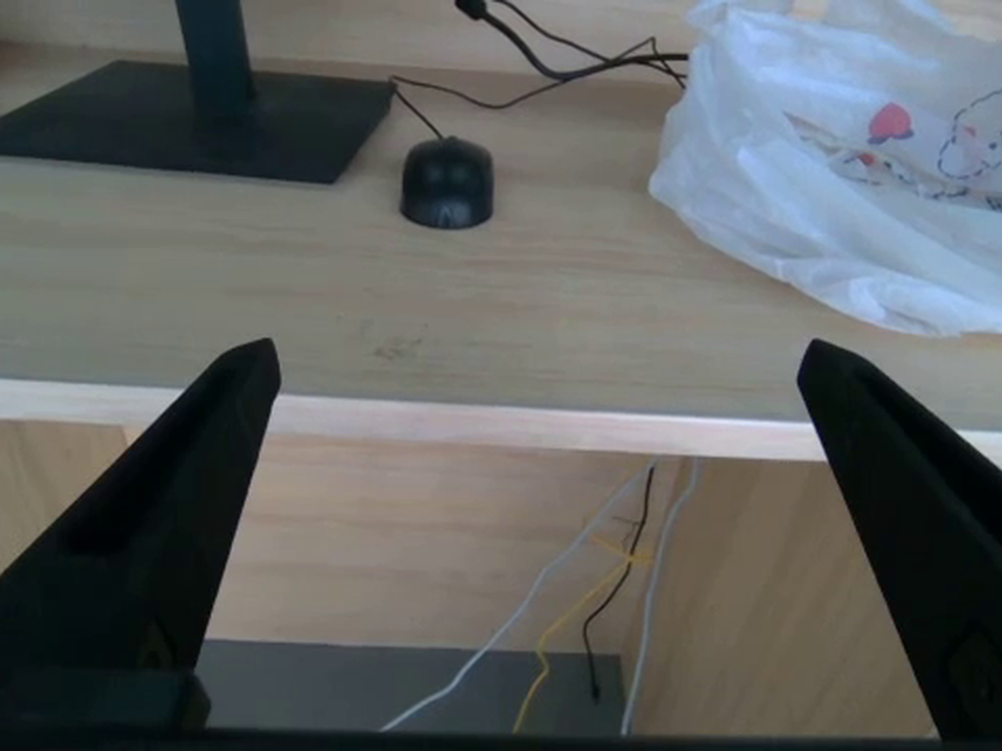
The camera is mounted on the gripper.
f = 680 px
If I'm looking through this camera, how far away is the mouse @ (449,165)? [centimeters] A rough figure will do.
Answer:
It's about 35 centimeters away.
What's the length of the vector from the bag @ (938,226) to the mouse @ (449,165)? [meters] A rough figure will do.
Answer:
Close to 0.22 meters.
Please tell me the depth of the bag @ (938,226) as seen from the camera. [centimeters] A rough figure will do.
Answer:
The camera is 26 centimeters from the bag @ (938,226).
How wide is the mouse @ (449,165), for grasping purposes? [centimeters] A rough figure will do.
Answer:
Best guess: 5 centimeters.
